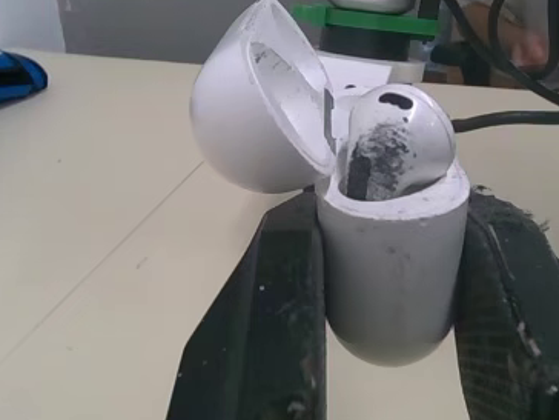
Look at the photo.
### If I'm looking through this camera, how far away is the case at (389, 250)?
~7.3 cm

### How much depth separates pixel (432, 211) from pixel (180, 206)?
~32.0 cm

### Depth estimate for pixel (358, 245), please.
~7.4 cm

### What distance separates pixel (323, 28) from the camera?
~30.2 cm

